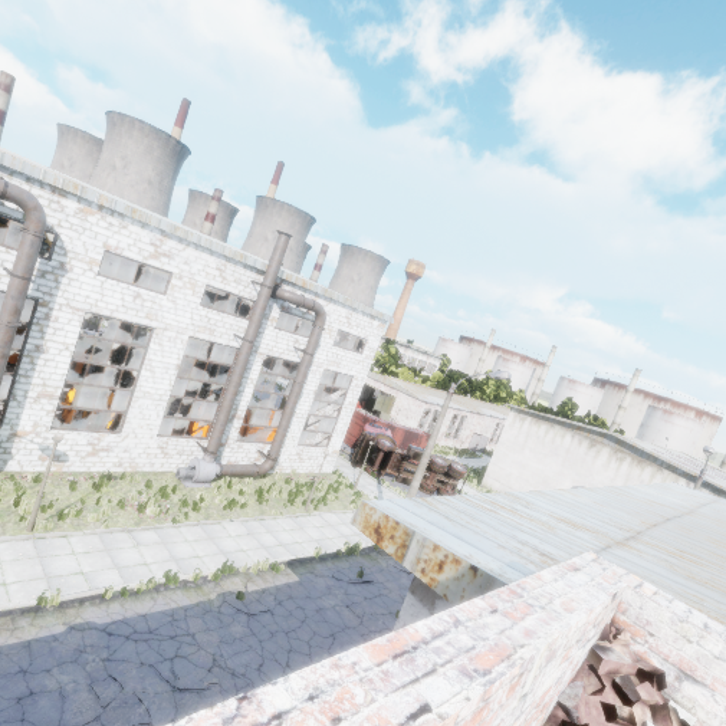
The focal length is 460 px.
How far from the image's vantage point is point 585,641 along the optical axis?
8.26ft

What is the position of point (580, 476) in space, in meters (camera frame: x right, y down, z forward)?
(17.23, 9.11, 37.54)

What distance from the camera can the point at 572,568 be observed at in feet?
9.32

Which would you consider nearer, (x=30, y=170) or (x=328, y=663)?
(x=328, y=663)

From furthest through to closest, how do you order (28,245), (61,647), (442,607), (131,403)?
(131,403), (28,245), (61,647), (442,607)

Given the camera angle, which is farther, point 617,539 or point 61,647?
point 61,647

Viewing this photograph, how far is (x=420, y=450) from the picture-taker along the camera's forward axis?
113ft

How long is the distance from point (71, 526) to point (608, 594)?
59.0 feet

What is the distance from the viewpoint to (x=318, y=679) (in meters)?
1.23

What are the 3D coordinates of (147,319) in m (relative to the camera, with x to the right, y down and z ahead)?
(-9.39, -1.85, 19.53)

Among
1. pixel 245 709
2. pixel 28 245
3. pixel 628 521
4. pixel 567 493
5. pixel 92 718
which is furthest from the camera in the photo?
pixel 28 245

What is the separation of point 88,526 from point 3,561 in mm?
3125

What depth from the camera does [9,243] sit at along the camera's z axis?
94.9ft

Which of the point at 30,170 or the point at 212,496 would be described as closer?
the point at 30,170

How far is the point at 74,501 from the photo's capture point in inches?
675

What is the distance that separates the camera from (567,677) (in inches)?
96.9

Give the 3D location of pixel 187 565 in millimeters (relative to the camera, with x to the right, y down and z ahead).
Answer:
(-6254, 7202, 15969)

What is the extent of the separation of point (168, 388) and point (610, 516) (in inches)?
741

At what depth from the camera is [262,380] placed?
54649 mm

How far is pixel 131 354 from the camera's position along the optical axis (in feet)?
123

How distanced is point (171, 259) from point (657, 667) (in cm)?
2050

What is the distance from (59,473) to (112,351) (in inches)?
754

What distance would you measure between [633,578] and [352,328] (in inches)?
1018
